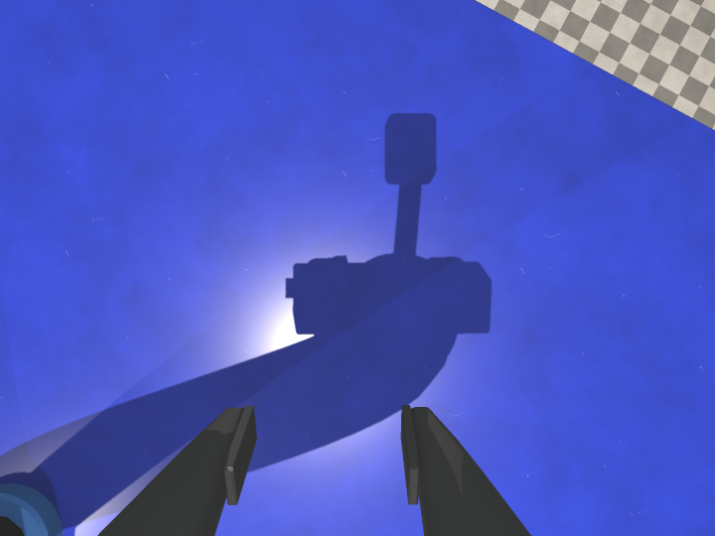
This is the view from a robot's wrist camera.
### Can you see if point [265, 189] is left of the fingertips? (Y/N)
Y

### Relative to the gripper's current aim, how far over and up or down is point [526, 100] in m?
0.152 m right and 0.081 m up, roughly.

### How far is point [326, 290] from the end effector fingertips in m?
It measures 0.277 m.

